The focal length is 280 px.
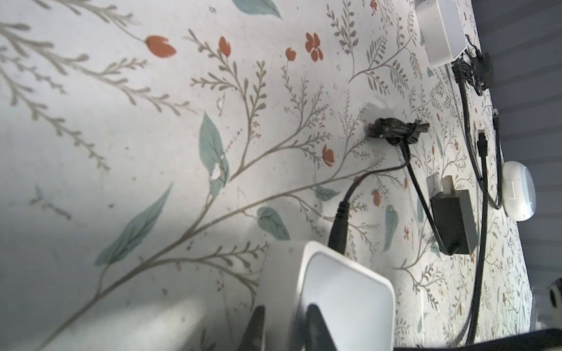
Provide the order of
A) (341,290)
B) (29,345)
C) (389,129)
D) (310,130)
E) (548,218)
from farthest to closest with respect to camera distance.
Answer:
(548,218), (389,129), (310,130), (341,290), (29,345)

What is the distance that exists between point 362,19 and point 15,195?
0.723ft

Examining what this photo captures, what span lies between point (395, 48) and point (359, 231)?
16.8 cm

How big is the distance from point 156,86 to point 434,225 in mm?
246

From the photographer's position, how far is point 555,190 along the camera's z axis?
571mm

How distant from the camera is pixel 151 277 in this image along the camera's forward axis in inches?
3.43

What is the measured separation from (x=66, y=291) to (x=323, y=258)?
8.0 centimetres

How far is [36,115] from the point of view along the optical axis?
7.2 centimetres

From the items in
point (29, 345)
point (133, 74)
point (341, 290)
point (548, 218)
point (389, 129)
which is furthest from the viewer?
point (548, 218)

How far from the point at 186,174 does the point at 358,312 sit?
87 millimetres

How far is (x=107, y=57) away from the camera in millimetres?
84

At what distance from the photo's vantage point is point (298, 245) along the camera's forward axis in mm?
107

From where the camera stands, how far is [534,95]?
56.0 cm

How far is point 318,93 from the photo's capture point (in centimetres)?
15.7

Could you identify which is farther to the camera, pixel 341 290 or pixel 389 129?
pixel 389 129

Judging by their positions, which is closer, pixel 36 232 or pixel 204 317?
pixel 36 232

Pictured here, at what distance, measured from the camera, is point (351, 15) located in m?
0.196

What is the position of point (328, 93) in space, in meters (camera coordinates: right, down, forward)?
(0.028, -0.046, 0.164)

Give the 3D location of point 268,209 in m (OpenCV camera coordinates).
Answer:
(-0.006, 0.014, 0.122)

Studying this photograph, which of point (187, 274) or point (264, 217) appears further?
point (264, 217)

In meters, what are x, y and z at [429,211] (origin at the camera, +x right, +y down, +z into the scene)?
(0.132, 0.029, 0.245)

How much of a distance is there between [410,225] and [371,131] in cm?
8.1

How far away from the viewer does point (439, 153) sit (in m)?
0.295
